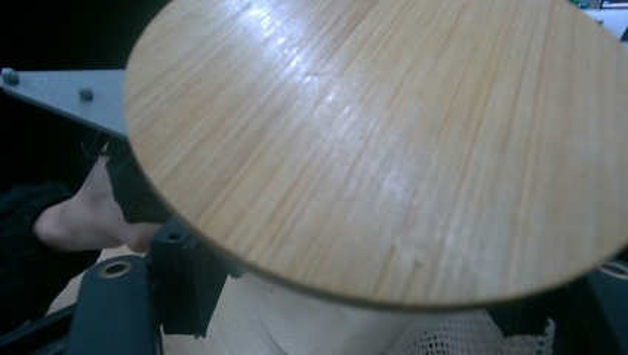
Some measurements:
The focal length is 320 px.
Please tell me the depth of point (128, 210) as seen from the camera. The distance from the camera to point (128, 210) comes out to 17.9 cm.
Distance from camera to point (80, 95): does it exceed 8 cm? Yep
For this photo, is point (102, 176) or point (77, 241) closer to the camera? In the depth comparison of point (102, 176) and point (77, 241), the closer one is point (102, 176).
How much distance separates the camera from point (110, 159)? In this image, the depth of point (110, 159) is roughly 17.4 cm.
